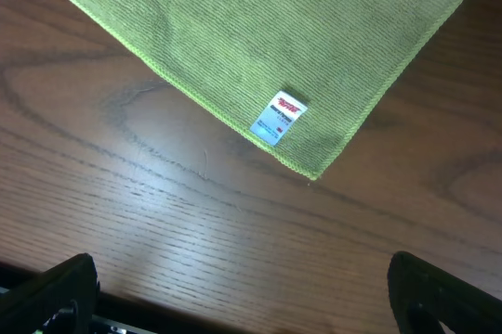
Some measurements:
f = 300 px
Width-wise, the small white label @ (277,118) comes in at 2.2cm.
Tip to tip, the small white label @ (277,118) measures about 3.5cm.
